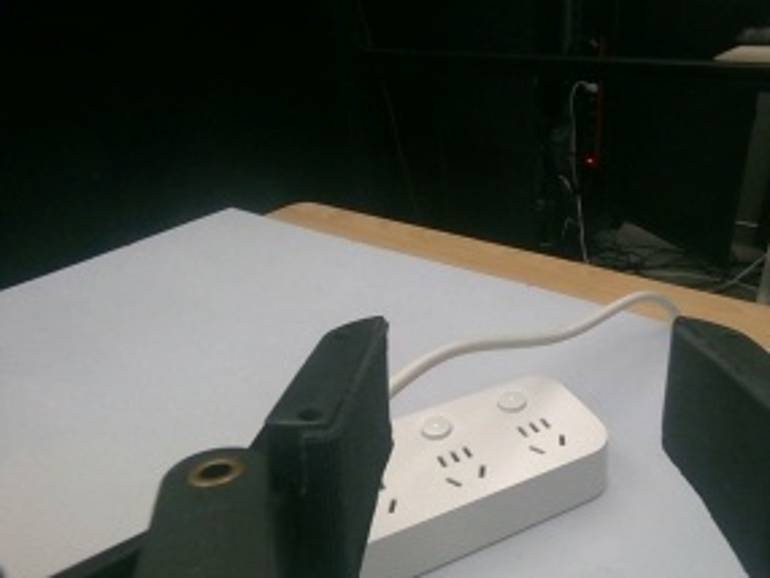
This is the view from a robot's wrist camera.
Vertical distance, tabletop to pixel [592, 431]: 1.2 inches
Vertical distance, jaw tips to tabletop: 6.2 inches
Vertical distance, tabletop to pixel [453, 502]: 1.2 inches
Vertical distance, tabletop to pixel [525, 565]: 0.0 inches
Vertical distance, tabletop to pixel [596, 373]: 0.0 inches
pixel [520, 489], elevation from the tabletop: 1.0 inches
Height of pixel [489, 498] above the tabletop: 1.1 inches
